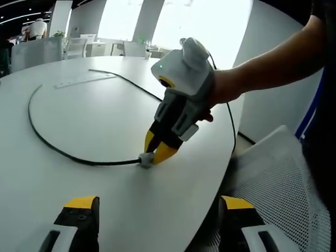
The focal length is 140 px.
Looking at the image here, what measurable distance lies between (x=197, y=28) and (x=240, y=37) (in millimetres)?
869

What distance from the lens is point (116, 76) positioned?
0.60 m

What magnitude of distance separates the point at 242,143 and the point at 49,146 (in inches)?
99.07

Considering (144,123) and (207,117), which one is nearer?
(207,117)

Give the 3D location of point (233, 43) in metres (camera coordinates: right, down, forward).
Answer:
(1.169, -1.489, 1.942)

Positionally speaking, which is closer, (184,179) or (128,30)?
(184,179)

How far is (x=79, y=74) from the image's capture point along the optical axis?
1.688 ft

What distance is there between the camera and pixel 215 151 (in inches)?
13.13

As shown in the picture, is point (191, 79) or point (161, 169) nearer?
point (191, 79)

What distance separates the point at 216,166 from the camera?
289 mm

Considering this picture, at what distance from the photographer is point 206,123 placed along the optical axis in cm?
44.9

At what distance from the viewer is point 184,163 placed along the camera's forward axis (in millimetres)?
268

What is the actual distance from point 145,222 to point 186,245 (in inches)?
2.67

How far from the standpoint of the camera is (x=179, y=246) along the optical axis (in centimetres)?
13.1

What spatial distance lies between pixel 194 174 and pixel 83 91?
42.2cm

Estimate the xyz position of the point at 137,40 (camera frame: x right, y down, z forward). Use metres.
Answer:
(-0.723, -2.210, 2.966)

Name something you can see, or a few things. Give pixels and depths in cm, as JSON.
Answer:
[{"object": "gland", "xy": [145, 159], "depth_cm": 22.6}]

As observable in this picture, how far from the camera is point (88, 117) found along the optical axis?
290mm
